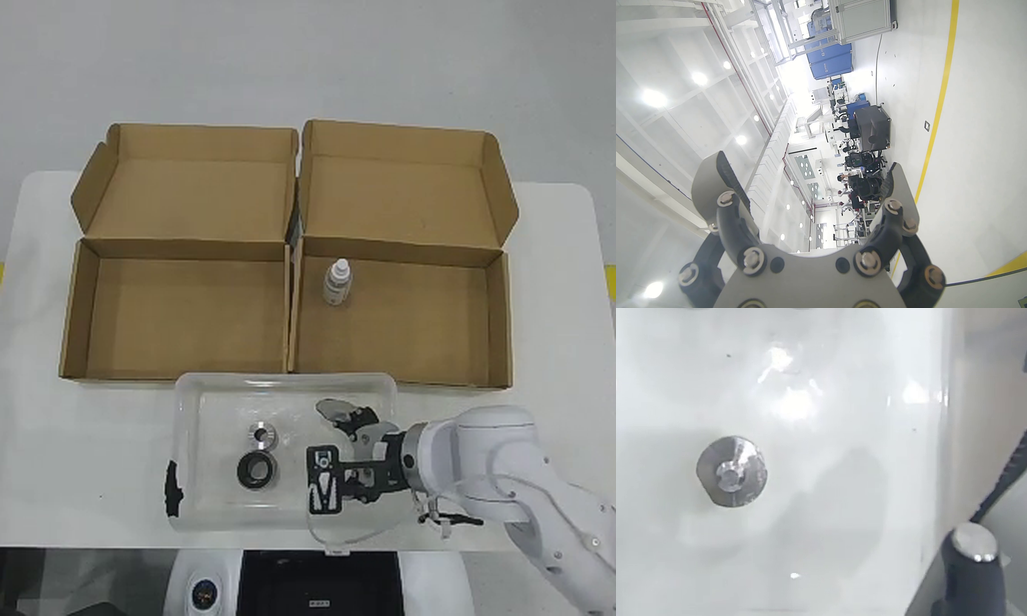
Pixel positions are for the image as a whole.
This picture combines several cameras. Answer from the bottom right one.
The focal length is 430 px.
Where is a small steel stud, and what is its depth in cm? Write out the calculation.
Position in the image: (732, 473)
Endpoints: (714, 441), (751, 502)
Size in the image = √((751 - 714)² + (502 - 441)²) = 71 px
Physical size ≈ 2.5 cm
Distance from the camera = focal length · physical size / size in the image = 430 · 2.5 / 71 = 15.1 cm
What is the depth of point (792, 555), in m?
0.199
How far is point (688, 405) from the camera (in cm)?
19.5
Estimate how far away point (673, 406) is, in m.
0.194
